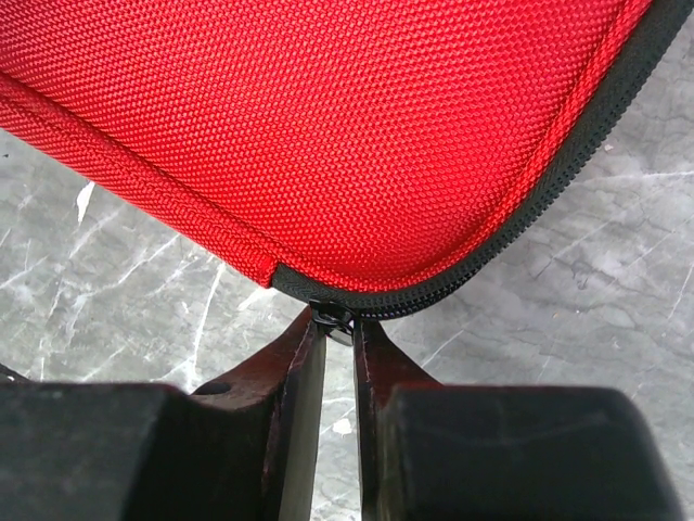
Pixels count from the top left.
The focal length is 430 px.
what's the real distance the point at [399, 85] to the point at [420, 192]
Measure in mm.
27
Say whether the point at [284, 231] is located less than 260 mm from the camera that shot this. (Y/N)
Y
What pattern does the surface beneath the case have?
It has a marble-like pattern with pale veins running through it.
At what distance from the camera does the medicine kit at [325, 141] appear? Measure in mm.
108
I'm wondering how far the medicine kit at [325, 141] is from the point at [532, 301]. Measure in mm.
135
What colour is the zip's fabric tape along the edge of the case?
Black or very dark grey
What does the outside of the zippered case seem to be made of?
It seems to be made of a woven synthetic fabric, such as nylon.
